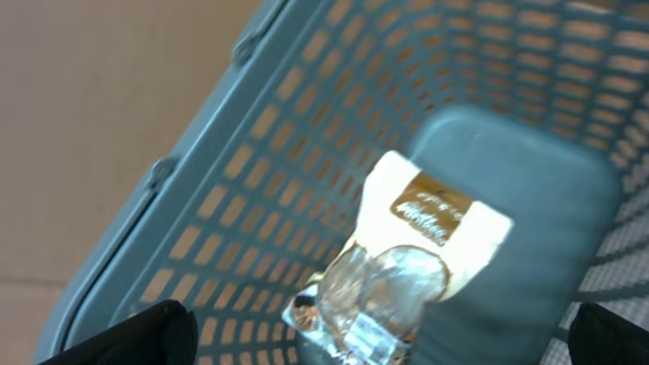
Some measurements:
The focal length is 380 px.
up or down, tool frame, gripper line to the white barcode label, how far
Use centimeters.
down by 23.5 centimeters

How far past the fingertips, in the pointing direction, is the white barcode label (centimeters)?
20.5 centimeters

